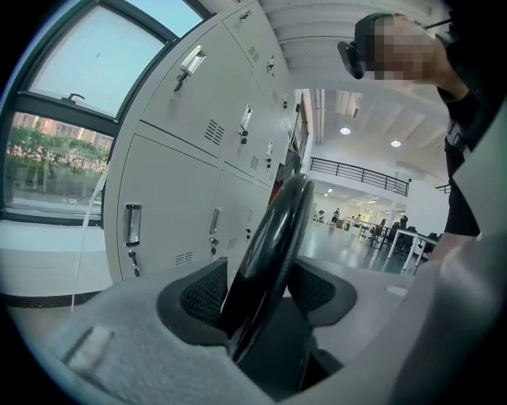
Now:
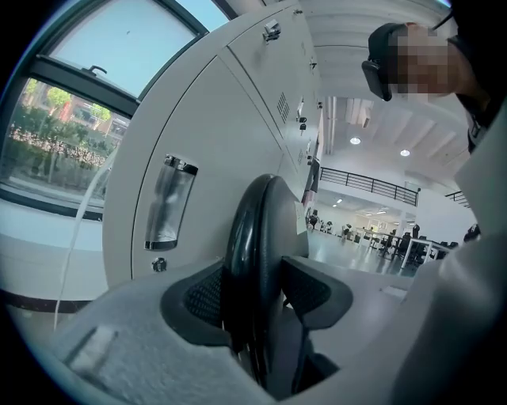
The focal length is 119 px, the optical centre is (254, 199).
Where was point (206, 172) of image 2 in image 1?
[147, 205]
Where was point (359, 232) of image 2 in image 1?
[349, 220]
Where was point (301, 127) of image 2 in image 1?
[242, 141]
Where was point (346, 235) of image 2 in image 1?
[335, 222]
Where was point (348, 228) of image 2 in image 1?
[336, 216]
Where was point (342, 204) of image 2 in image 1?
[333, 193]
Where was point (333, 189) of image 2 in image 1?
[323, 179]
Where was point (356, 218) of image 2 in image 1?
[347, 207]
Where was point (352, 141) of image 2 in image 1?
[342, 131]
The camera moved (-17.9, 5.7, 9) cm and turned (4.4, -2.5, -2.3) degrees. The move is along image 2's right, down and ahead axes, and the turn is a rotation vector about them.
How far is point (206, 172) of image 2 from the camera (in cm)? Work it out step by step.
In image 1: (147, 205)
Lens distortion: too large to triangulate
Depth by eye ≈ 14.4 cm
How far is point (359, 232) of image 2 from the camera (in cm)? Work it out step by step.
In image 1: (349, 220)
Lens distortion: too large to triangulate
Depth by eye ≈ 548.1 cm
